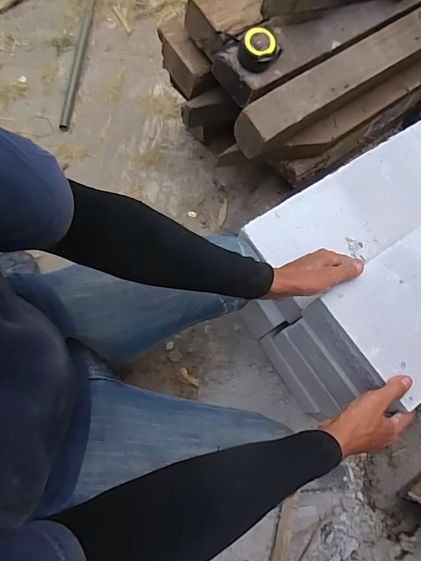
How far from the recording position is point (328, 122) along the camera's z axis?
83.1 centimetres

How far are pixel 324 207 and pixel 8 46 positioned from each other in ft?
3.44

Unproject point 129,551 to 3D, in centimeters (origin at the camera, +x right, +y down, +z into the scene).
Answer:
(-6.9, 23.3, 32.8)

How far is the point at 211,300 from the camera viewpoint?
629 millimetres

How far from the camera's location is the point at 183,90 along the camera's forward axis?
0.82m

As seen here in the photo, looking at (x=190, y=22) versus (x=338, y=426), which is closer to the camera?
(x=338, y=426)

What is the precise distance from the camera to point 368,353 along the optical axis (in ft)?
1.75

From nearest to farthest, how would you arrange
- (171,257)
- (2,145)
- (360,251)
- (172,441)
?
(2,145) → (171,257) → (172,441) → (360,251)

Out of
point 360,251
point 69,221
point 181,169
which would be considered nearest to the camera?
point 69,221

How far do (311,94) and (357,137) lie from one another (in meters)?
0.30

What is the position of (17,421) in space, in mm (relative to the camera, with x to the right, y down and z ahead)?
(-162, 119, 320)

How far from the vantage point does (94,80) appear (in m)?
1.10

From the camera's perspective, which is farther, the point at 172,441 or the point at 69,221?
the point at 172,441

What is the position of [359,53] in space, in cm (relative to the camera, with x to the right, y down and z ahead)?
(29.0, -44.2, 74.3)

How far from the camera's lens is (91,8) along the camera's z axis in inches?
46.07

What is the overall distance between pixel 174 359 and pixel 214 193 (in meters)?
0.46

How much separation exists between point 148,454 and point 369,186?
23.78 inches

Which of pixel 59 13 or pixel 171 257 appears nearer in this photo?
pixel 171 257

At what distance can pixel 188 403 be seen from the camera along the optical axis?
1.988 ft

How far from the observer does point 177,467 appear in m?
0.40

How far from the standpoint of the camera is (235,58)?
2.287ft

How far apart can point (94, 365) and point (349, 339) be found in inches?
14.84

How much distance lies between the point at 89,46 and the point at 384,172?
0.94m
